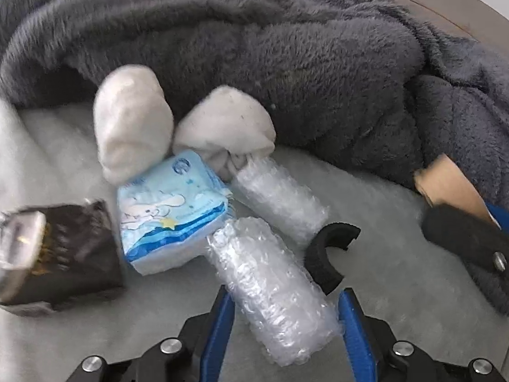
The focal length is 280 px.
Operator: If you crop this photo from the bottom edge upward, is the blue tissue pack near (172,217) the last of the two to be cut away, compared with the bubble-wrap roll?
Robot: Yes.
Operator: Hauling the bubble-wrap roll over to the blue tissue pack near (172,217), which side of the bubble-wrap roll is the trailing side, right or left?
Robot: Right.
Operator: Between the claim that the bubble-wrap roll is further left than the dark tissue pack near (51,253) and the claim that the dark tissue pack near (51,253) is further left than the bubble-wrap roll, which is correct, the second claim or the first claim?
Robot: The second claim.
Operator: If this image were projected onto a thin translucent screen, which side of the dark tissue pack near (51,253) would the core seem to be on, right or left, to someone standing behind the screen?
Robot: Left.
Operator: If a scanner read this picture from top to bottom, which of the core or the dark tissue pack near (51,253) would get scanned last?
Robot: The dark tissue pack.
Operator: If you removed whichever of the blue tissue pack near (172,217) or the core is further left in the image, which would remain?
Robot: The core.
